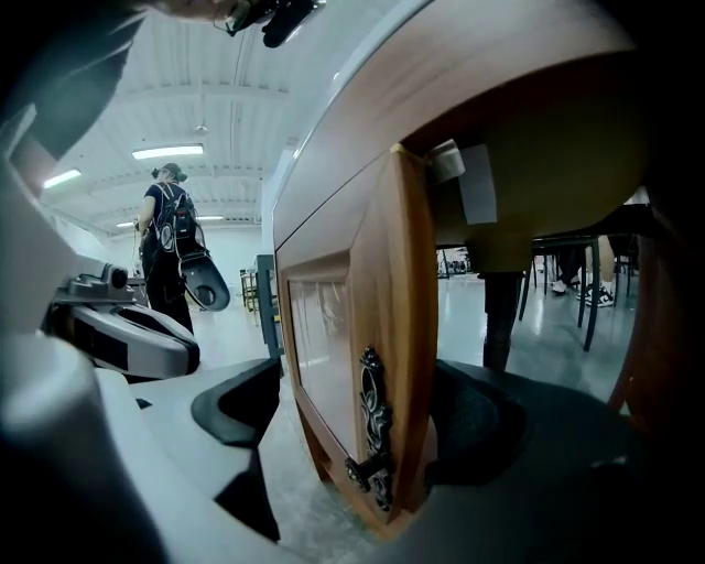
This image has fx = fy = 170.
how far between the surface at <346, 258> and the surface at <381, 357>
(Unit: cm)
5.9 cm

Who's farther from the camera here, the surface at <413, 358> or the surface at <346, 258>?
the surface at <346, 258>

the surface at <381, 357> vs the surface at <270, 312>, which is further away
the surface at <270, 312>

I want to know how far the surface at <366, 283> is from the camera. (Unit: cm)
8.6 cm

